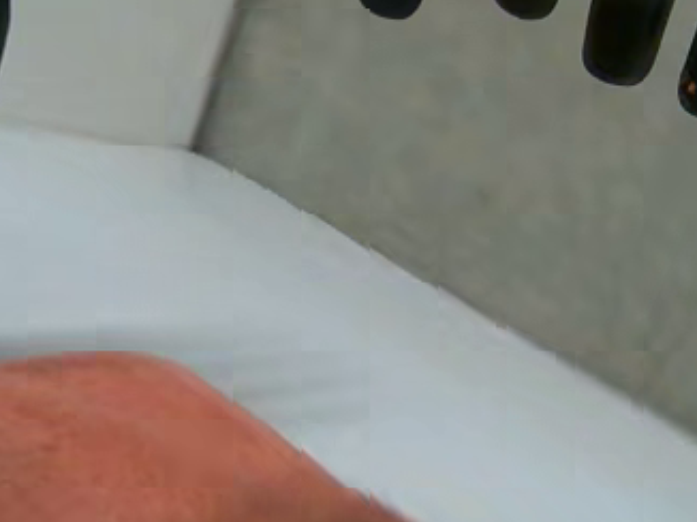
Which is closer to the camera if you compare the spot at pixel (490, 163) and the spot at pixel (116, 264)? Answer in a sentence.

That's the spot at pixel (116, 264).

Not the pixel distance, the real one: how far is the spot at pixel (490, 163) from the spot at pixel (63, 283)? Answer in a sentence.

It comes to 0.401 m.

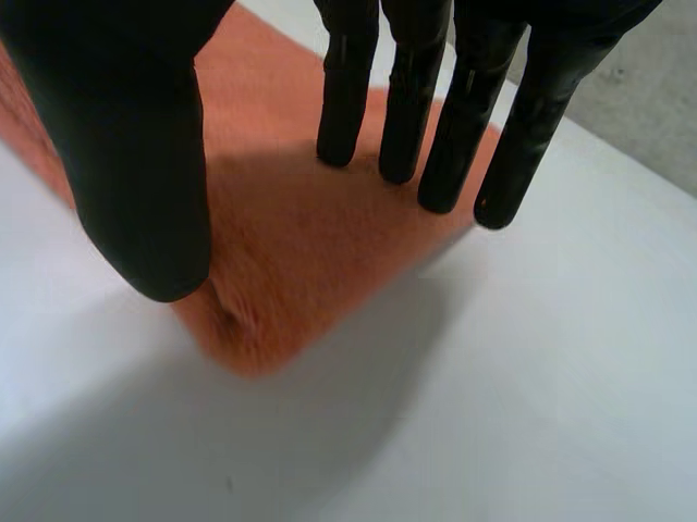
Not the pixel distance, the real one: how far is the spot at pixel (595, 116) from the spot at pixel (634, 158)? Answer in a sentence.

It comes to 0.075 m.

